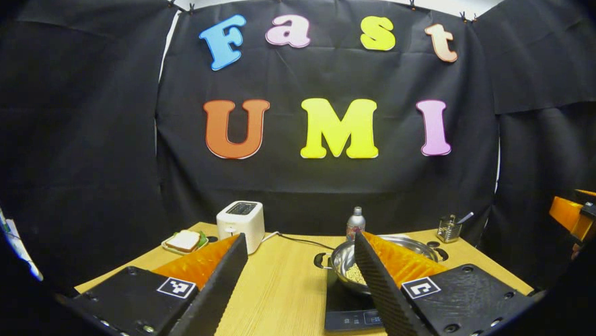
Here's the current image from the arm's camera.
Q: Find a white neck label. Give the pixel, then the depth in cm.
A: Not in frame.
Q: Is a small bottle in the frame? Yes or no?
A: Yes.
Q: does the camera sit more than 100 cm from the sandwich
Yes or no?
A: No.
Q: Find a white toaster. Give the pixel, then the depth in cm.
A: (241, 223), 63.4 cm
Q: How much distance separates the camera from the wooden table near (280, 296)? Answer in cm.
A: 45.8 cm.
